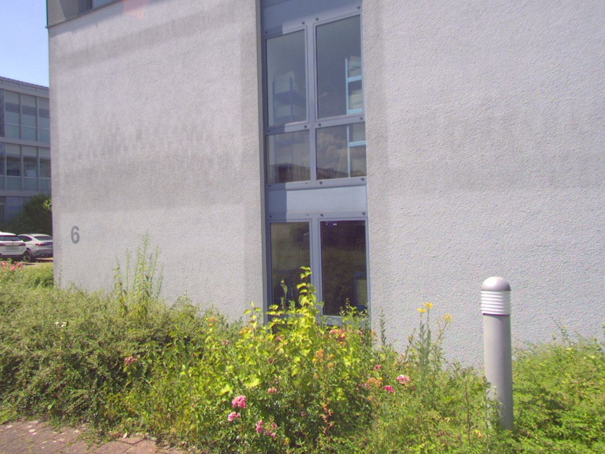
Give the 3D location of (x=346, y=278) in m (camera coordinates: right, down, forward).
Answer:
(1.01, 1.19, 11.28)

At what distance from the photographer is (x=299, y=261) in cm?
864

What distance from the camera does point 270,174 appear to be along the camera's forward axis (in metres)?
8.47

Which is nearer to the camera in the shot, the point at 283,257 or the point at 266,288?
the point at 266,288

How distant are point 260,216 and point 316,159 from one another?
137cm

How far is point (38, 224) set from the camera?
2820cm

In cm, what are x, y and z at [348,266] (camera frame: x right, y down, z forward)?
(111, 94, 1176)

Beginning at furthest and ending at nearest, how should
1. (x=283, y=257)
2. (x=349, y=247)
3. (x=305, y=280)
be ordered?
(x=349, y=247) > (x=305, y=280) > (x=283, y=257)

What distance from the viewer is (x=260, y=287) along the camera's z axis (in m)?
8.11

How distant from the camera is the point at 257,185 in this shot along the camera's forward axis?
8.12 meters

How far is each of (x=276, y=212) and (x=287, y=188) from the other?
1.47 feet

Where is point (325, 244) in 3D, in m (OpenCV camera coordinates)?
(0.37, 0.29, 7.91)

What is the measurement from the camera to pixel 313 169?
310 inches

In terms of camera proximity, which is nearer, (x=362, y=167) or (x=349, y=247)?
(x=362, y=167)

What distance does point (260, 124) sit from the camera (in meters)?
8.10

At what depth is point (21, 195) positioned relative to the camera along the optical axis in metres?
30.5

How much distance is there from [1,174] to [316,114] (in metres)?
31.0

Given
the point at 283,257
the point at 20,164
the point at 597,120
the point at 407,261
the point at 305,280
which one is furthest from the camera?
the point at 20,164

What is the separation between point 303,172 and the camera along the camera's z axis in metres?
8.44

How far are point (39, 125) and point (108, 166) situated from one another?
27477 millimetres

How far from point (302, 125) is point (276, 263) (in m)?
2.48

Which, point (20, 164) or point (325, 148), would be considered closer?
point (325, 148)

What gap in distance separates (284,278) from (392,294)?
7.96ft
